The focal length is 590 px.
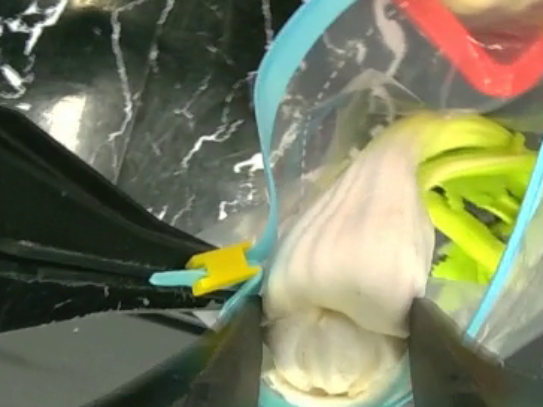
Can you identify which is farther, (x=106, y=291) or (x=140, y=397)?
(x=106, y=291)

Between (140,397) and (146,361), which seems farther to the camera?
(146,361)

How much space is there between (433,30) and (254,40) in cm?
11.4

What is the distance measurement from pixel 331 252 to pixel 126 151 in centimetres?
23.8

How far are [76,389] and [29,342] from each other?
0.142 feet

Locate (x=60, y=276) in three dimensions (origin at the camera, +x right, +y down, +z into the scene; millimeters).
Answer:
(-41, 14, 118)

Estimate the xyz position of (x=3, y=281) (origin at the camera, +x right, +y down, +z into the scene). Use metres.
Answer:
(-0.048, 0.014, 0.110)

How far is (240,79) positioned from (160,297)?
0.739 ft

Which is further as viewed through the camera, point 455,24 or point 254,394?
point 455,24

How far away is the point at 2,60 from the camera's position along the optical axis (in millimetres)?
345

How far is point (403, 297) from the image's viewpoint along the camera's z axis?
0.135 metres

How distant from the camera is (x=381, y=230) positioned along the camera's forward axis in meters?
0.146

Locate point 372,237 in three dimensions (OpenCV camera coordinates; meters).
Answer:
(0.025, 0.009, 0.144)

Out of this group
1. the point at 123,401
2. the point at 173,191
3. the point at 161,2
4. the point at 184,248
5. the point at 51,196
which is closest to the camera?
the point at 123,401

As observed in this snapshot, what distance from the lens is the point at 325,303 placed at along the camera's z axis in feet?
0.455

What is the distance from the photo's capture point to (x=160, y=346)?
0.383 meters

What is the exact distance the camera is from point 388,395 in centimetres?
14.1

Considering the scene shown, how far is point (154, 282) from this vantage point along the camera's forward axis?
132mm

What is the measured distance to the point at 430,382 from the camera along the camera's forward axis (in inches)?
3.88

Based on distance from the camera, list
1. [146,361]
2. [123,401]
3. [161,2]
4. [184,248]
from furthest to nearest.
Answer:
[146,361] → [161,2] → [184,248] → [123,401]

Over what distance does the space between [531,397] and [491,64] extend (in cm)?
20.8

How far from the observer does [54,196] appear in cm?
11.3
